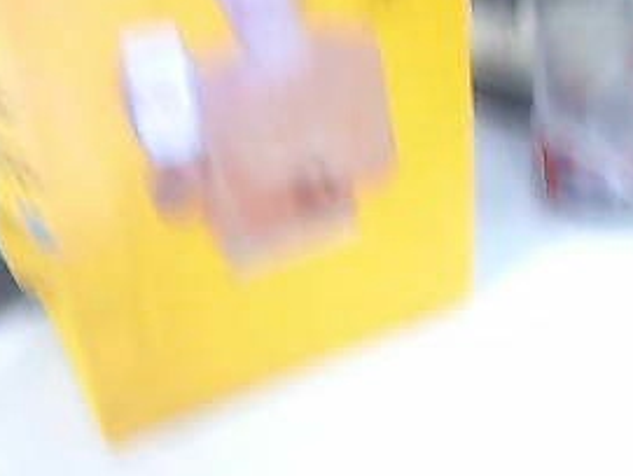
Prompt: which is nearer, the point at column 152, row 425 or the point at column 183, row 136
Response: The point at column 183, row 136.

Prompt: What's the camera depth reading for the point at column 543, row 143? Report lengths in centimeters. Roughly is fine. Write numbers in words.
Response: Forty-eight centimetres.

Prompt: Say the depth of the point at column 206, row 376. Report lengths in centimeters. Roughly is fine. Write numbers in words.
Response: Thirty-nine centimetres.

